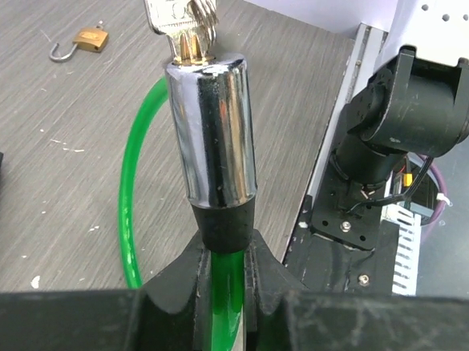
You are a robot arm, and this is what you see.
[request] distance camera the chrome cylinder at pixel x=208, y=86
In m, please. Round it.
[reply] around 0.08 metres
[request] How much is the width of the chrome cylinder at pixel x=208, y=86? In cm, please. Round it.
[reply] around 2 centimetres
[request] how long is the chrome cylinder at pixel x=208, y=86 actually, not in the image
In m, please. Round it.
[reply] around 0.04 metres
